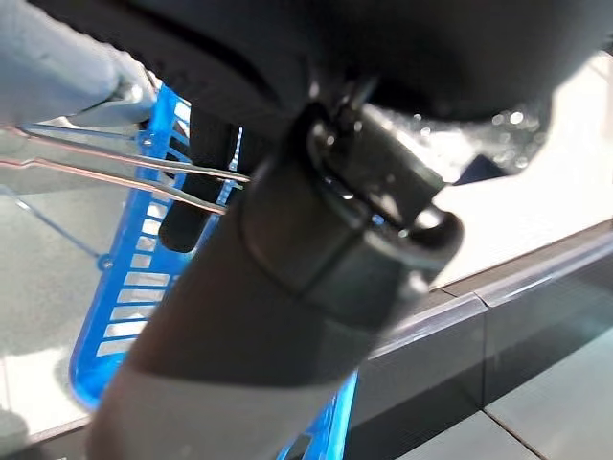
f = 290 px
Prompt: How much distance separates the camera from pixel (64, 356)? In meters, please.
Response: 0.474 meters.

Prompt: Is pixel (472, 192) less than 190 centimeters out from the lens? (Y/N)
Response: Y.

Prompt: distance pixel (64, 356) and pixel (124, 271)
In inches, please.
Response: 14.1 inches.

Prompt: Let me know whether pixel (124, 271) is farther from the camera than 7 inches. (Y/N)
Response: Y.

